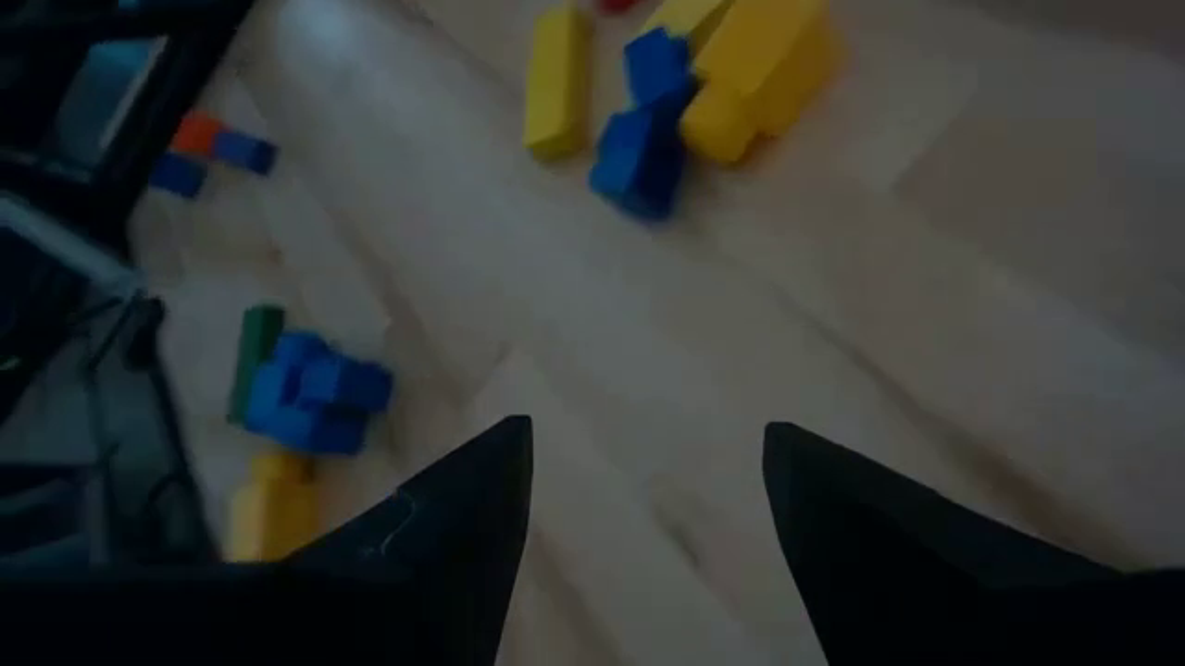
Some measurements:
**Question:** the small blue block @ (352, 385) how wide
Give it in mm.
**Answer:** 24 mm

**Question:** From this vantage point, how far off is the small blue block @ (352, 385), in mm?
**Answer:** 299 mm

**Question:** The small blue block @ (352, 385) — how long is it, in mm?
**Answer:** 44 mm

